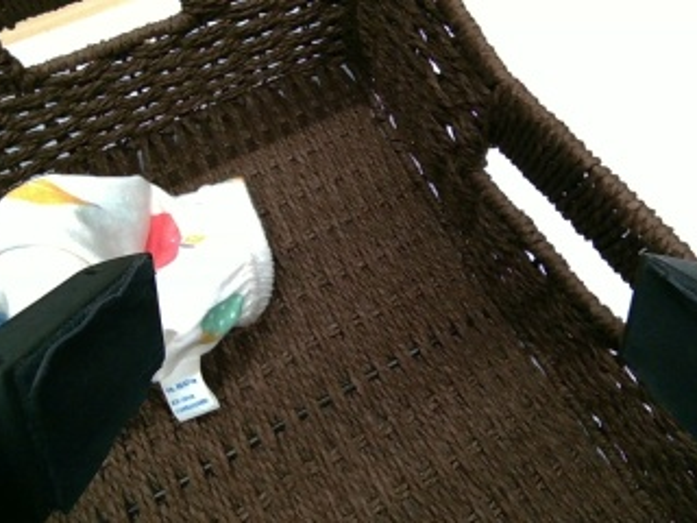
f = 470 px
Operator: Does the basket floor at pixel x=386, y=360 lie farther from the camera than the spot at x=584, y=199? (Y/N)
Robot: Y
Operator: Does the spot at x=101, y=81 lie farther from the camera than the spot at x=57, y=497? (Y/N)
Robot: Y
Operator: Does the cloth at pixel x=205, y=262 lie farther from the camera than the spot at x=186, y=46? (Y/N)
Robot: N
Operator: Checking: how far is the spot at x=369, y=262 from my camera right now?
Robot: about 9.7 inches
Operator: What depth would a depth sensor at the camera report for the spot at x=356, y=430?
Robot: about 8.5 inches
